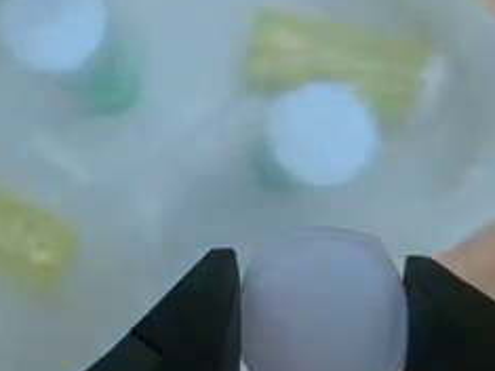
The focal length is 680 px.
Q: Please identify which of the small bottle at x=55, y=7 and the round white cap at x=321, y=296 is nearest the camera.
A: the round white cap
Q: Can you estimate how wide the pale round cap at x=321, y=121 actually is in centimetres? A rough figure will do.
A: 3 centimetres
